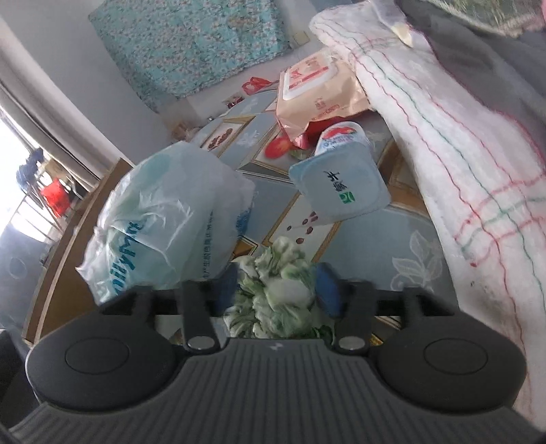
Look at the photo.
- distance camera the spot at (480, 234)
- Approx. 90 millimetres
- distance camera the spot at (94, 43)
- Approx. 1260 millimetres
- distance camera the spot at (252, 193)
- Approx. 289 millimetres
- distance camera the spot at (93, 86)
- Approx. 1246 millimetres
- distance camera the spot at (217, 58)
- Approx. 1549 millimetres
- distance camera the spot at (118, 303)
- Approx. 70 millimetres
